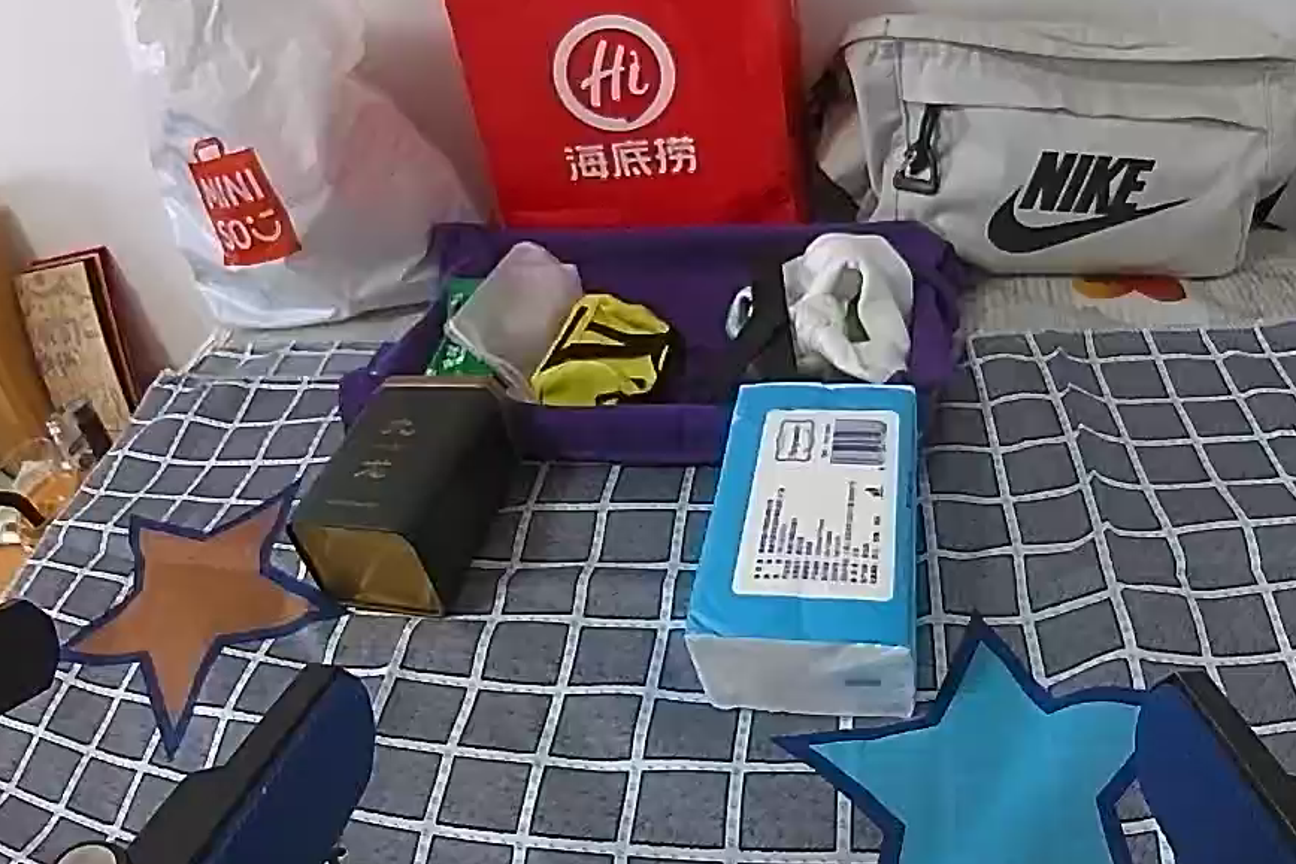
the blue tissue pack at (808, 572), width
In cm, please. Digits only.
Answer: 8.8
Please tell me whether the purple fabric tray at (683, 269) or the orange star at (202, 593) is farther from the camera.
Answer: purple fabric tray
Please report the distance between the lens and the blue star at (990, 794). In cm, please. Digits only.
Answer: 33.2
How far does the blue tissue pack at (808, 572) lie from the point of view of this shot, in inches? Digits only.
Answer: 14.4
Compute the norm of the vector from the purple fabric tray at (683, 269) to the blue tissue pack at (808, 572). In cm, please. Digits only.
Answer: 34.2
